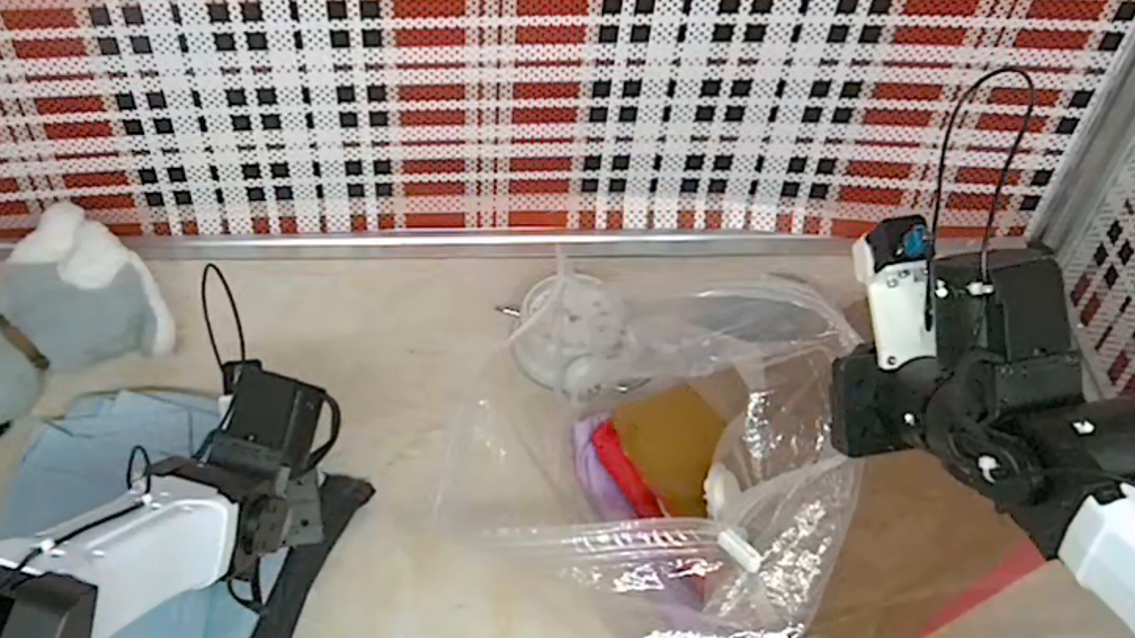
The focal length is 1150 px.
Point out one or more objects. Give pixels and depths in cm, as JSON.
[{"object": "grey white plush toy", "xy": [74, 289], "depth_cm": 107.8}]
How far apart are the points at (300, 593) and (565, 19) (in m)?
0.58
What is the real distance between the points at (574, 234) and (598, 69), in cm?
22.9
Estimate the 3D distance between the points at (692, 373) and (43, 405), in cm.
61.9
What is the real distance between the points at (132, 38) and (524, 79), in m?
0.38
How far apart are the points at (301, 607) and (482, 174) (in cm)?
52.0
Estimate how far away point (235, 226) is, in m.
1.28
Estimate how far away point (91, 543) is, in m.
0.57
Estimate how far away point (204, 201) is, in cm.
125.8
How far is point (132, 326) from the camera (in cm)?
107.9
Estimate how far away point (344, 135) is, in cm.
119.5
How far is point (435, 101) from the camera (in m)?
1.17
